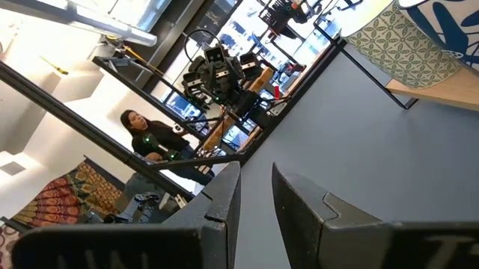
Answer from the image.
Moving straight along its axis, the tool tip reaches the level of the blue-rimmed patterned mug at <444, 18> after 91 millimetres.
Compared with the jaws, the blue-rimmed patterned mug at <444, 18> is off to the right.
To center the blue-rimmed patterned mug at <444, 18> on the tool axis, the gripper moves 134 millimetres to the right and 73 millimetres up.
